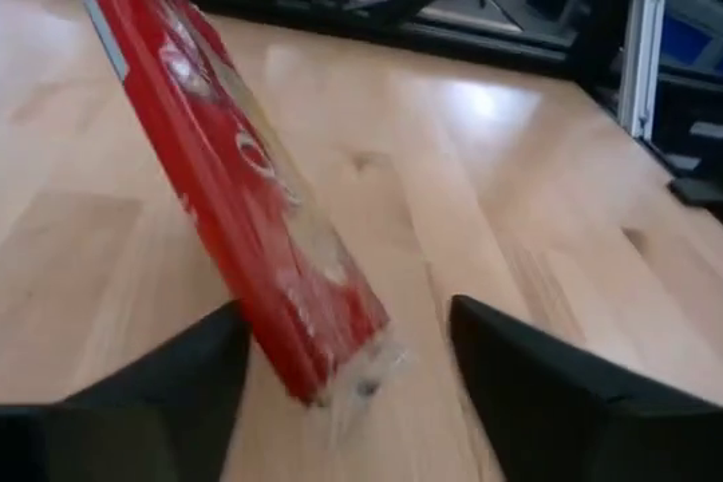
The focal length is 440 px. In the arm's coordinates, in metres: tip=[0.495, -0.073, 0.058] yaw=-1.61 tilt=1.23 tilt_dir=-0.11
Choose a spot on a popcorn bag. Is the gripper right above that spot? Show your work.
Popcorn bag: pixel (275, 267)
Going straight down, the gripper lands at: (308, 433)
Error right in the picture ≈ -0.020 m
Error up in the picture ≈ 0.002 m
Picture right, in the arm's axes = (cos(yaw), sin(yaw)) = (cos(-1.61), sin(-1.61)) = (-0.039, -0.999)
Picture up, in the arm's axes = (-sin(yaw), cos(yaw)) = (0.999, -0.039)
Move = error right × picture right + error up × picture up = -0.020 × (-0.039, -0.999) + 0.002 × (0.999, -0.039) = (0.003, 0.020) m
New position = tip + move = (0.495, -0.073) + (0.003, 0.020) = (0.498, -0.053) m
Distance to move = √(0.003² + 0.020²) = 0.02022 m
Lined up (within 0.02 m)? 0.02022 ≥ 0.02, so no
